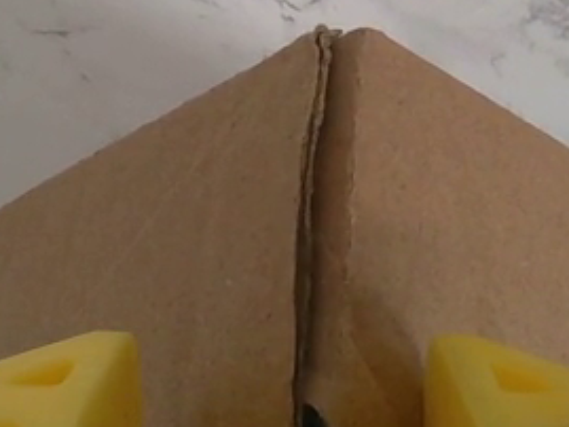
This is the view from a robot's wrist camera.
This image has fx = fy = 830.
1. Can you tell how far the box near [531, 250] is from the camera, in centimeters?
11.9 centimeters.
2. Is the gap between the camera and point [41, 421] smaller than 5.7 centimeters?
No.
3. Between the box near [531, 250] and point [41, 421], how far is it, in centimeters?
7.3 centimeters.
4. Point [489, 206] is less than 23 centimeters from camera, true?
Yes.
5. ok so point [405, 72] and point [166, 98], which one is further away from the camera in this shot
Point [166, 98].
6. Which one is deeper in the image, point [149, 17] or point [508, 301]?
Point [149, 17].
